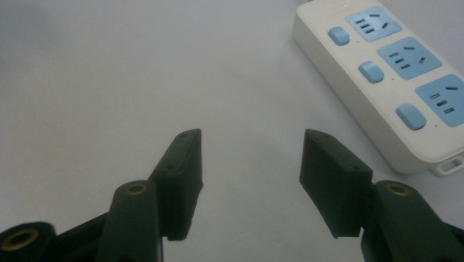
1. Suppose the power strip gets flicked horizontally so it leaves the picture as soon as possible. Does it go right or left?
right
2. Moving the power strip away from the photo's centre by pushing: which side is the pusher on, right or left?
left
